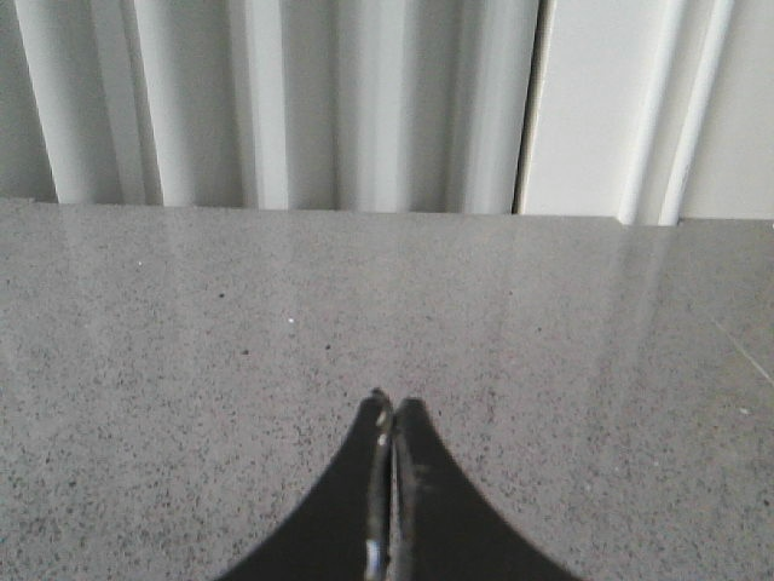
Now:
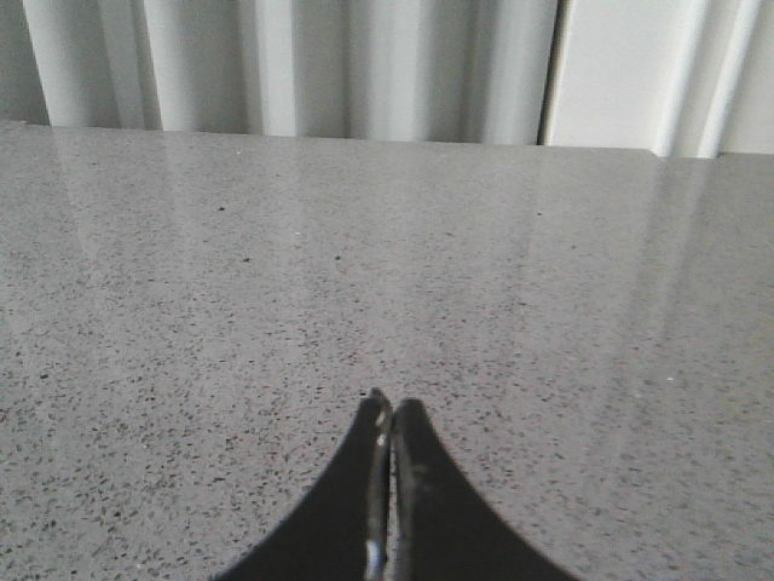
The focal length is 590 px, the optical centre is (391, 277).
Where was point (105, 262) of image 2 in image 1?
[118, 357]
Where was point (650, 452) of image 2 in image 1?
[595, 546]
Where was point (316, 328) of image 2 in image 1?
[309, 425]
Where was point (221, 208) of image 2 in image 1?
[221, 295]
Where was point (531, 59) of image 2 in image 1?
[504, 138]
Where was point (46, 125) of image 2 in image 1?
[54, 202]
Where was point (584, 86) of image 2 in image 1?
[554, 161]
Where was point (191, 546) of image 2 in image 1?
out of view
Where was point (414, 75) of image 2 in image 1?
[397, 153]
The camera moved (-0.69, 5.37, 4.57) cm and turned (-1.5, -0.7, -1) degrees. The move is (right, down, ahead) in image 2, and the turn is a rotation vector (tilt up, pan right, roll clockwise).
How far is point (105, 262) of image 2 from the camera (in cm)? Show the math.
Same point in image 1: (118, 357)
Lens distortion: small
Without the rotation = (118, 357) rotated by (1.5, 0.7, 1) degrees = (126, 336)
Parallax in y = 336 - 262 = 74 px
Pixels from centre = 336 - 277 = 59 px
Depth = (focal length * move down - pixels from centre * move ahead) / parallax = (590 * 5.37 - 59 * 4.57) / 74 = (3168.3 - 269.63) / 74 = 2898.67 / 74 = 39.2 cm
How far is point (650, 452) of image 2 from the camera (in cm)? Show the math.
Same point in image 1: (595, 546)
Lens distortion: small
Without the rotation = (595, 546) rotated by (1.5, 0.7, 1) degrees = (596, 532)
Parallax in y = 532 - 452 = 80 px
Pixels from centre = 532 - 277 = 255 px
Depth = (focal length * move down - pixels from centre * move ahead) / parallax = (590 * 5.37 - 255 * 4.57) / 80 = (3168.3 - 1165.35) / 80 = 2002.95 / 80 = 25.0 cm
